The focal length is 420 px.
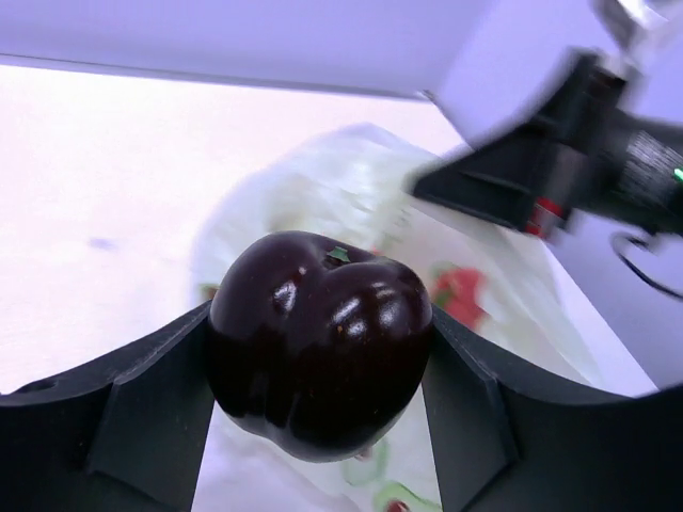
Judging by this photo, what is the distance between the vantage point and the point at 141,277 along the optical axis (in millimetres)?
379

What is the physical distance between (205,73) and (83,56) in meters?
0.151

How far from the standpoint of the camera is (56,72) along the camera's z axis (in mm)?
493

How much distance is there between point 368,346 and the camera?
0.324 ft

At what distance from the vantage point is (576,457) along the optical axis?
0.176 feet

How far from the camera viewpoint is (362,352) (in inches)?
3.86

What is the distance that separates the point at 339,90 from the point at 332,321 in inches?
27.94

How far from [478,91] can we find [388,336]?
760mm

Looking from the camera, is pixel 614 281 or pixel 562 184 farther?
pixel 614 281

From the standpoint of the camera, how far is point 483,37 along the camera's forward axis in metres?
0.717

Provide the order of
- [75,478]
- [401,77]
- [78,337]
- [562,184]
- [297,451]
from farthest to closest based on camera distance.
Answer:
[401,77], [78,337], [562,184], [297,451], [75,478]

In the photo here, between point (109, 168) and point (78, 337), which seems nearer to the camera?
point (78, 337)

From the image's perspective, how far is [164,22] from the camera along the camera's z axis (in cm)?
50.8

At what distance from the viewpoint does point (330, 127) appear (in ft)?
2.166

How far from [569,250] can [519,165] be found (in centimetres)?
52.1

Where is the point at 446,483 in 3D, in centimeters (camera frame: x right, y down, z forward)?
(2.8, 5.7, 10.7)

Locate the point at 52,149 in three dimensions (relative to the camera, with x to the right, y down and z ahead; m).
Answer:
(-0.295, -0.117, 0.428)

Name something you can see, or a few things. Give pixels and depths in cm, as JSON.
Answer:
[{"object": "dark fruit", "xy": [319, 341], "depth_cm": 9.7}]
